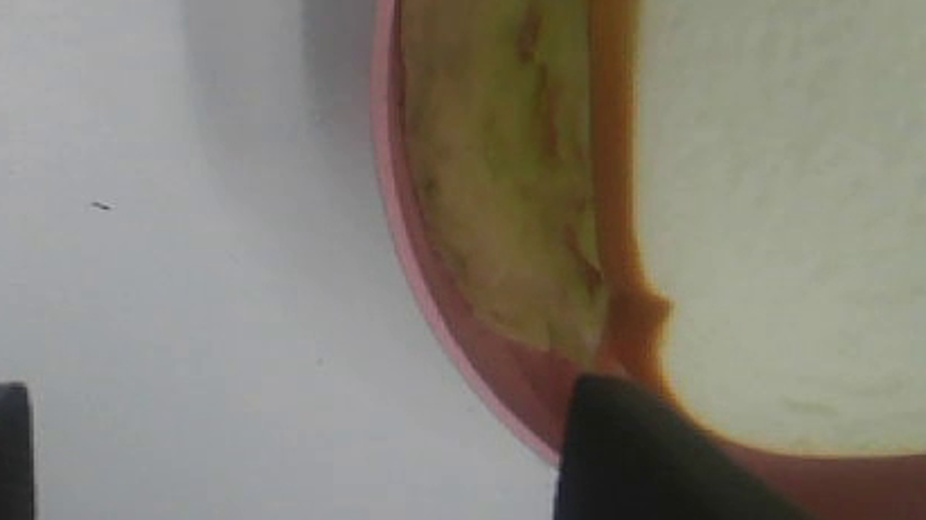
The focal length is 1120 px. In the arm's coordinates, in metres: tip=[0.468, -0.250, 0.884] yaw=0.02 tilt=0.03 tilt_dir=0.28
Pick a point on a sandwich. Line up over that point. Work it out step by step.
Sandwich: at (816, 57)
Where the gripper would land: (267, 106)
Error right in the picture: about 0.091 m
Error up in the picture: about 0.025 m
Picture right, in the arm's axes = (cos(yaw), sin(yaw)) = (cos(0.02), sin(0.02)) = (1.000, 0.020)
Picture up, in the arm's axes = (-sin(yaw), cos(yaw)) = (-0.020, 1.000)
Move = error right * picture right + error up * picture up = 0.091 * (1.000, 0.020) + 0.025 * (-0.020, 1.000) = (0.090, 0.027) m
Target = tip + move = (0.468, -0.250) + (0.090, 0.027) = (0.558, -0.223) m
Length of the move = sqrt(0.090^2 + 0.027^2) = 0.094 m
Lined up already (within 0.02 m)? 0.094 >= 0.02, so no
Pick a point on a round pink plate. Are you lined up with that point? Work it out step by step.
Round pink plate: at (393, 149)
Where the gripper would land: (267, 106)
Error right in the picture: about 0.023 m
Error up in the picture: about 0.001 m
Picture right, in the arm's axes = (cos(yaw), sin(yaw)) = (cos(0.02), sin(0.02)) = (1.000, 0.020)
Picture up, in the arm's axes = (-sin(yaw), cos(yaw)) = (-0.020, 1.000)
Move = error right * picture right + error up * picture up = 0.023 * (1.000, 0.020) + 0.001 * (-0.020, 1.000) = (0.023, 0.001) m
Target = tip + move = (0.468, -0.250) + (0.023, 0.001) = (0.491, -0.249) m
Length of the move = sqrt(0.023^2 + 0.001^2) = 0.023 m
Lined up (within 0.02 m)? 0.023 >= 0.02, so no
